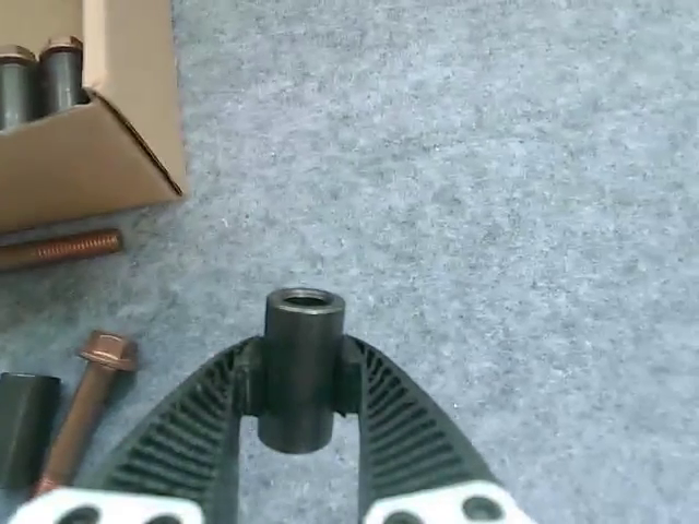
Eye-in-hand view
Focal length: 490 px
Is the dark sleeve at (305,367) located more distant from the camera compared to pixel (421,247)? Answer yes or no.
no
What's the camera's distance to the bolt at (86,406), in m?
Around 0.161 m.
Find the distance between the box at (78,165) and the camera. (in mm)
Roughly 156 mm.
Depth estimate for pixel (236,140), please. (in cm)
The camera is 19.9 cm from pixel (236,140).
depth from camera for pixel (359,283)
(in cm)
Depth: 17.9 cm.
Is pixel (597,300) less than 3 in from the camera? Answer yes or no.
no
